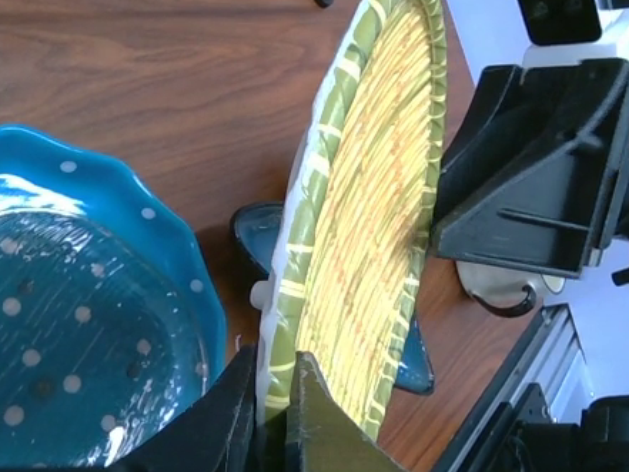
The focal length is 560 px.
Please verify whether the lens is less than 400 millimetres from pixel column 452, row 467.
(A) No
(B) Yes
A
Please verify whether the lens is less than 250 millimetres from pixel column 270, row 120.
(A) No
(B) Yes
A
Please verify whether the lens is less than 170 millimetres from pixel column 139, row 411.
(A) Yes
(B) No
B
